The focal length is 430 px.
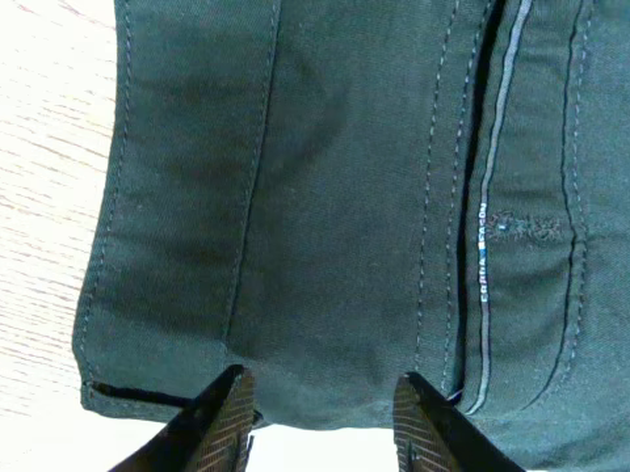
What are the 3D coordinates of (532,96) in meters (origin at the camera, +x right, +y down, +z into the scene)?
(0.078, -0.050, 0.149)

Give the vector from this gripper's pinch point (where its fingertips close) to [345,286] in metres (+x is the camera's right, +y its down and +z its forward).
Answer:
(0.010, -0.015, 0.063)

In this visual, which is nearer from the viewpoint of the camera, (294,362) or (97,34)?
(97,34)

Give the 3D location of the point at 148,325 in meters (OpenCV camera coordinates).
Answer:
(-0.060, 0.033, 0.155)

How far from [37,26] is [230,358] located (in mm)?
126

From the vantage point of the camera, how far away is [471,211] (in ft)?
0.517

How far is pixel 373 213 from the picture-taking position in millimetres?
154

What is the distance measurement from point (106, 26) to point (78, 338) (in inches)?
4.22

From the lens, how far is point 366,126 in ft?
0.480

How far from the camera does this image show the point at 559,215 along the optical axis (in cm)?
16.2

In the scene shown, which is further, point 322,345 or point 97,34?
point 322,345

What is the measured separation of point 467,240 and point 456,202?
0.016 metres

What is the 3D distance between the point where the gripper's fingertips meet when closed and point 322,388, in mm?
70

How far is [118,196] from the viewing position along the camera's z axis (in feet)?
0.479

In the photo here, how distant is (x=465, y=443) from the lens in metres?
0.061

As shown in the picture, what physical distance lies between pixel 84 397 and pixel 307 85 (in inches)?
5.52

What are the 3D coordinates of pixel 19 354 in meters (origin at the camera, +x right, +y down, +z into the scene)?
(-0.108, 0.044, 0.158)

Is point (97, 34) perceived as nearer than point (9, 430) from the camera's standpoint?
Yes

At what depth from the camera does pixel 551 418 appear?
0.583 feet

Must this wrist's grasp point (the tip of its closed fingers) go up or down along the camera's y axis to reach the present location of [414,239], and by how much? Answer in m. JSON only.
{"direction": "up", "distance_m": 0.033}

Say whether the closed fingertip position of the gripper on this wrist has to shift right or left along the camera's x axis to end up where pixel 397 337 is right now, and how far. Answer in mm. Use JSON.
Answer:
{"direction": "right", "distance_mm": 30}

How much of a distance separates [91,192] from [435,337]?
0.444 feet

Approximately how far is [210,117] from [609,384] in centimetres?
19.4

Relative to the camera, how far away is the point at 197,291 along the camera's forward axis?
0.155 meters

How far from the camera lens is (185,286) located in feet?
0.507
